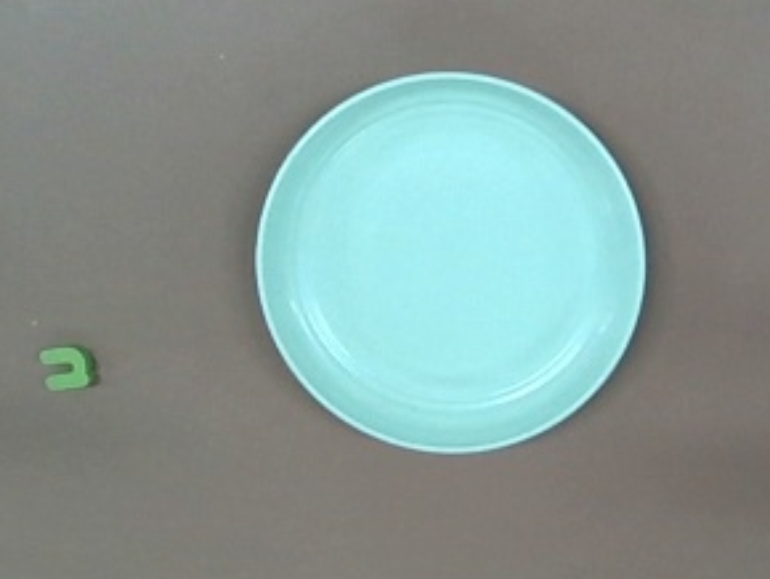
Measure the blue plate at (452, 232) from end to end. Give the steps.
Actual span ≈ 19.9 cm
Endpoints: (258, 261), (643, 261)
Span in pixels = 643 - 258 = 385 px
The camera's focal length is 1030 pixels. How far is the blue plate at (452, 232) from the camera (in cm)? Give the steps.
Depth = focal length × actual span / span in pixels = 1030 × 19.9 / 385 = 53.2 cm
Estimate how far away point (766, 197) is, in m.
0.546
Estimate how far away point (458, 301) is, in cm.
55.2
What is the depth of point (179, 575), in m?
0.593
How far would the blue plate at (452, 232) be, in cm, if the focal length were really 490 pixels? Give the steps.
Depth = focal length × actual span / span in pixels = 490 × 19.9 / 385 = 25.3 cm
